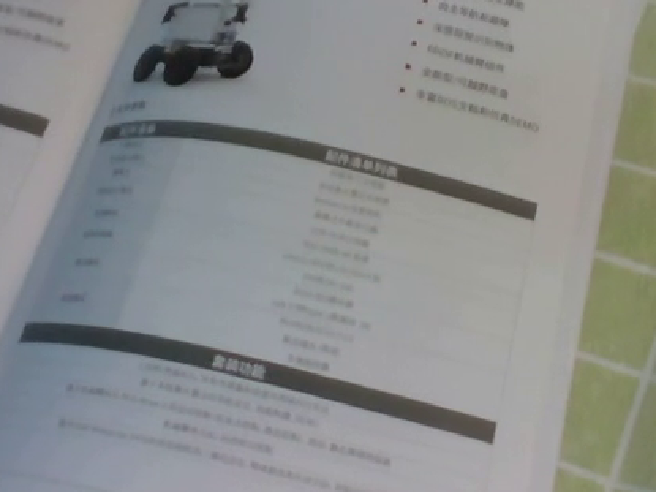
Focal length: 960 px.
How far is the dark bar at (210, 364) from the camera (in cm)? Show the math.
True size ≈ 17.8 cm
Opposite edges: (25, 325), (495, 426)
Apparent size = √((495 - 25)² + (426 - 325)²) = 481 px
Depth = focal length × true size / apparent size = 960 × 17.8 / 481 = 35.5 cm
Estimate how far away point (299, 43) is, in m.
0.388
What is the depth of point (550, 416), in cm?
34.0
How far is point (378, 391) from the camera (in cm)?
33.8
